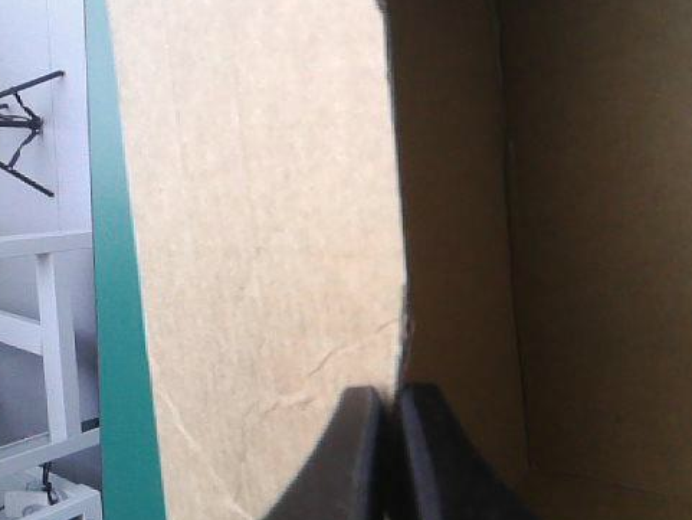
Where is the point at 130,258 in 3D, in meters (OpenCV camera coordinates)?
(-0.155, -0.001, 0.526)

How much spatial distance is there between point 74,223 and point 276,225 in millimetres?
2273

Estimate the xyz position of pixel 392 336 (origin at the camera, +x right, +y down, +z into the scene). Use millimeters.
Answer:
(8, 13, 118)

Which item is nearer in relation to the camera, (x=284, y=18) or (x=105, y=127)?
(x=284, y=18)

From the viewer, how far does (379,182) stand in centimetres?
11.6

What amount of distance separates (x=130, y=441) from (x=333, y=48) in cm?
49.7

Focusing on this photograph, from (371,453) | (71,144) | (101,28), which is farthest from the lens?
(71,144)

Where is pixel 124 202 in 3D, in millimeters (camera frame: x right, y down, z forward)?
(-159, -42, 523)

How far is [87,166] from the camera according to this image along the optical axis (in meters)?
2.158

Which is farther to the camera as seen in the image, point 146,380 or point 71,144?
point 71,144

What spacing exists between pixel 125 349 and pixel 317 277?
45.1 centimetres

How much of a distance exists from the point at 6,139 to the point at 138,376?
2207 millimetres

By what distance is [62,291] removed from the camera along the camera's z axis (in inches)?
80.67

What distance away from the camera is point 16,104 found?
2375mm

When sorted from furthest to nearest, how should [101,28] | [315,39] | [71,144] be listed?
[71,144]
[101,28]
[315,39]

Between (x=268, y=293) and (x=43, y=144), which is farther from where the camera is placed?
(x=43, y=144)

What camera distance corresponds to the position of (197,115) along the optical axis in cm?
14.3

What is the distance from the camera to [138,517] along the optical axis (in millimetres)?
561

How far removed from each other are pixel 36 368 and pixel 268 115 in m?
2.550

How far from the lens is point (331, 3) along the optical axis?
118 mm

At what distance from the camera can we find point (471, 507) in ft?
0.259

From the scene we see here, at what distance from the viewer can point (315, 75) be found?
4.82 inches

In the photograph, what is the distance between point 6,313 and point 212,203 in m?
2.433
